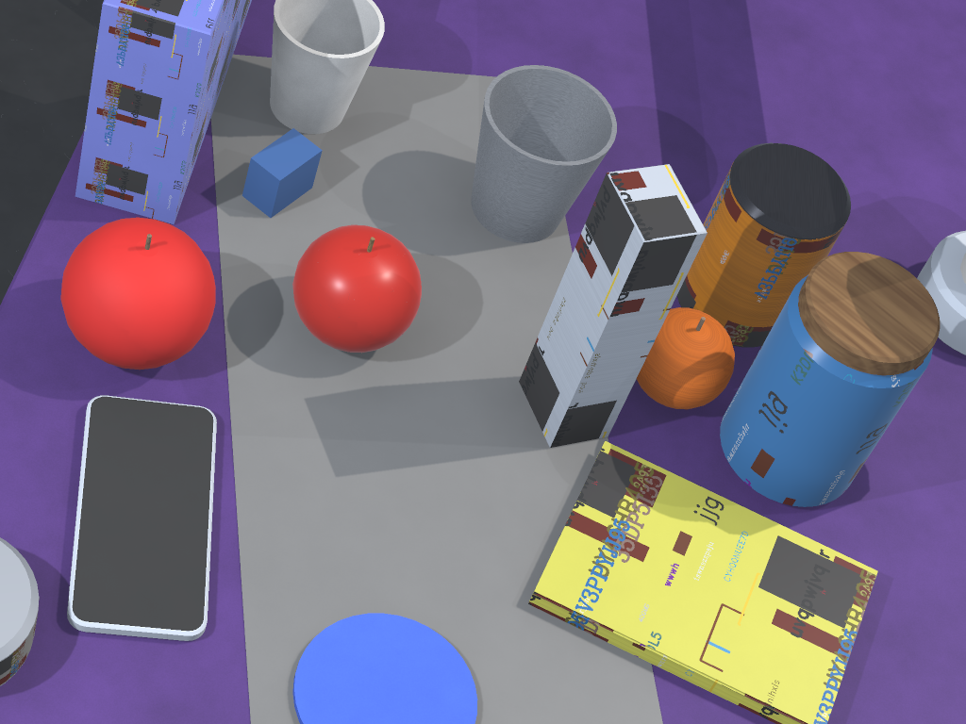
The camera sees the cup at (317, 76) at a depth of 128.6 cm.
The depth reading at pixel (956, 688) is 119.5 cm.
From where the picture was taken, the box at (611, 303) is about 113.2 cm away.
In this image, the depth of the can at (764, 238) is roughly 123.6 cm.
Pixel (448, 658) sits 112.3 cm from the camera.
